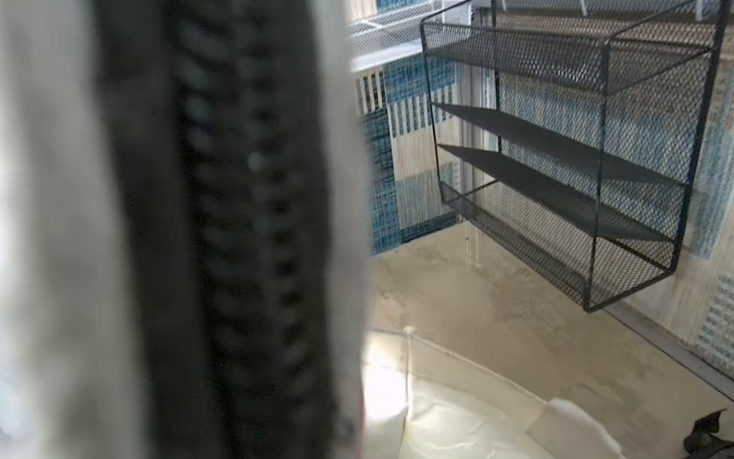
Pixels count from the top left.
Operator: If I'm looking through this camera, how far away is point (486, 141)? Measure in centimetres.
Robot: around 86.9 cm
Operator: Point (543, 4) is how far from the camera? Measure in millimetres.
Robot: around 633 mm
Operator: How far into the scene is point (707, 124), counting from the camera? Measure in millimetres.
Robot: around 542 mm
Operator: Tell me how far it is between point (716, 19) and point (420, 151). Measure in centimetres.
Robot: around 48.1 cm
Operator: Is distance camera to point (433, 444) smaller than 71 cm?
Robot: yes
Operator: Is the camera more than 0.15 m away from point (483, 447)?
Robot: yes
